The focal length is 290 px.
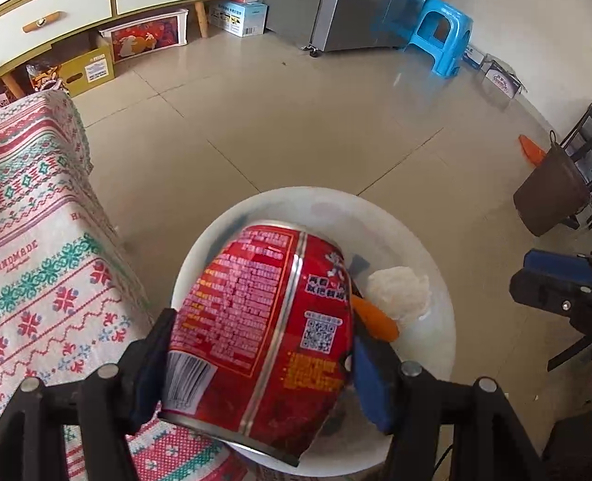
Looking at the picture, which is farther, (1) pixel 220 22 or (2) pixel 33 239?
(1) pixel 220 22

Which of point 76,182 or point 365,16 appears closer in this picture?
point 76,182

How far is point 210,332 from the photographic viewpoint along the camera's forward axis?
0.09 m

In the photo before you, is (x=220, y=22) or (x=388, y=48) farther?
(x=388, y=48)

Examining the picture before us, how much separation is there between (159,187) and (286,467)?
0.54 metres

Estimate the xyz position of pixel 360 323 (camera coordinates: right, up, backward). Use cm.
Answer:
(2.6, -3.2, -10.6)

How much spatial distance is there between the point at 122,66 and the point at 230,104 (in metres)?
0.48

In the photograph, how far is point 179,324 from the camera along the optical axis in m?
0.09

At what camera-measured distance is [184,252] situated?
0.47m

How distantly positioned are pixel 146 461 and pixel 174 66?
1022 mm

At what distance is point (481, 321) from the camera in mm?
565

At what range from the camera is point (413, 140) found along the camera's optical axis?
829 mm

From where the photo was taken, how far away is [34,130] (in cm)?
16.2

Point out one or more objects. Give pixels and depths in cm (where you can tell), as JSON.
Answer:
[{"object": "crushed red can", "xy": [266, 330], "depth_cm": 9.0}, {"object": "dark chair", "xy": [587, 172]}, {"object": "blue stool", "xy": [438, 33], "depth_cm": 138.3}, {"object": "low cabinet", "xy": [85, 5]}, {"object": "white trash bin", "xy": [388, 242], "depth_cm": 21.5}]

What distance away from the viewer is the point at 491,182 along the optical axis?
87.0 cm

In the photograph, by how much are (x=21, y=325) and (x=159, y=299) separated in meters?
0.34

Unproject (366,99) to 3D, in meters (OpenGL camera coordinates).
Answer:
(0.255, 0.483, -0.887)

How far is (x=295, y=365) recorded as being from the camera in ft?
0.29
